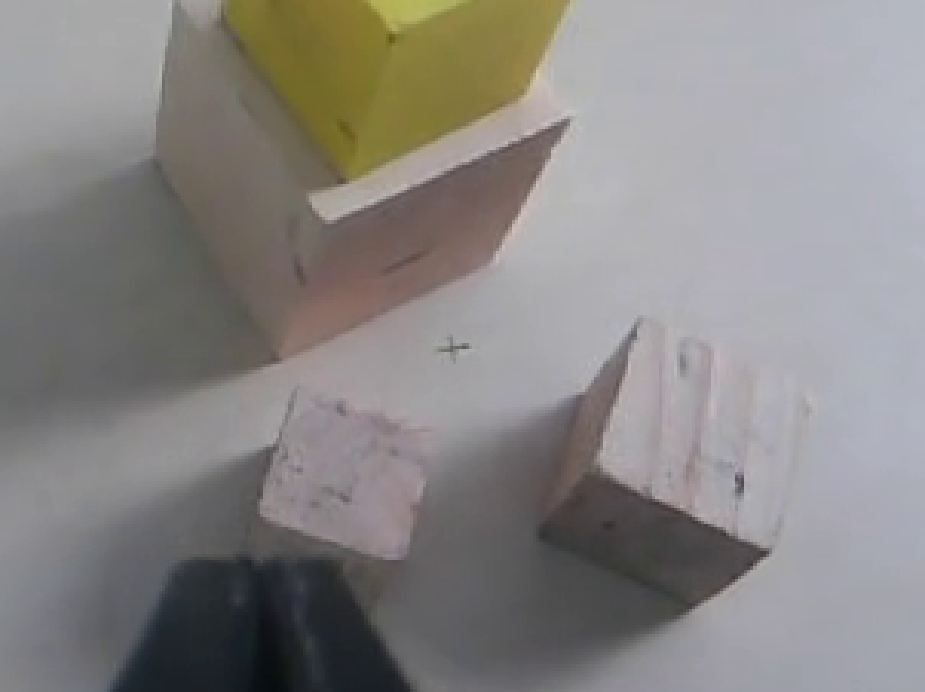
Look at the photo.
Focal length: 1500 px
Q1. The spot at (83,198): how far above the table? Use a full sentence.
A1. Relative to the table, the height of the spot at (83,198) is 0.0 centimeters.

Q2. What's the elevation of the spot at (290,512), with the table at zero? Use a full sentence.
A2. The spot at (290,512) is 4.1 centimeters above the table.

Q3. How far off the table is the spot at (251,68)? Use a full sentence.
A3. Relative to the table, the height of the spot at (251,68) is 8.0 centimeters.

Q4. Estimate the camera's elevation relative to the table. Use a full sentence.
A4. The camera is 39.4 centimeters above the table.

